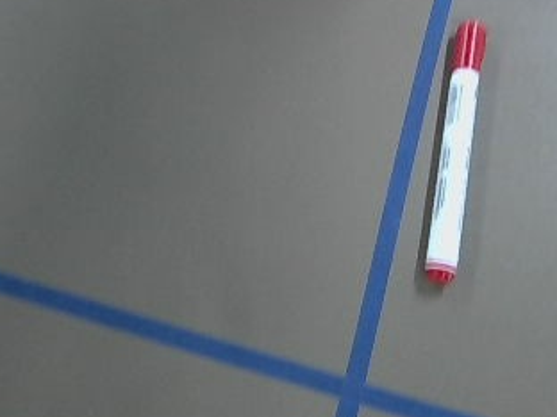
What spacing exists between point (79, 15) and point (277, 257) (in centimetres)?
20.0

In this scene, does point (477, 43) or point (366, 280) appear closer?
point (366, 280)

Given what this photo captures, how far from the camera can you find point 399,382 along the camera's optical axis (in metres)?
0.429

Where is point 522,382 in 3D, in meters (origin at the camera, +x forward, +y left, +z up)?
(0.430, -0.124, -0.088)

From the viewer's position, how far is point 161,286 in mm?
445

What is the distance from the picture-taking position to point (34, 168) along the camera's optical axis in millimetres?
468

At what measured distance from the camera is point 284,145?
0.477 metres

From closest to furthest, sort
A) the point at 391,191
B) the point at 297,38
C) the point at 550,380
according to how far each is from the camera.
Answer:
the point at 550,380
the point at 391,191
the point at 297,38

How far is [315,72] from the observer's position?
0.494 meters

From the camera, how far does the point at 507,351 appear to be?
1.427 ft

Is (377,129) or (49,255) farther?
(377,129)

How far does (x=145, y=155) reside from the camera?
47.2cm

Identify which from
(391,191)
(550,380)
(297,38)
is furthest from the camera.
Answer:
(297,38)

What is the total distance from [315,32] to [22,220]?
20.6 centimetres

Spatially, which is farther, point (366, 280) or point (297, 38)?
point (297, 38)

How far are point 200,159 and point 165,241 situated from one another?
0.052m

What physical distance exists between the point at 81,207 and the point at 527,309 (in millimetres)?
248

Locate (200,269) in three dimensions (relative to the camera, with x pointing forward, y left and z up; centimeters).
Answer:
(44.8, 4.2, -3.3)

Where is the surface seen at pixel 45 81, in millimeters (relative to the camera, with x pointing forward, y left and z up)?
(489, 139, 76)

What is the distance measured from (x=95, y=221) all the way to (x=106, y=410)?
101 millimetres

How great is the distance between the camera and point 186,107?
1.589 feet

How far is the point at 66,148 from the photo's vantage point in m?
0.473

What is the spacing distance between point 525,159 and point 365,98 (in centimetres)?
10.0
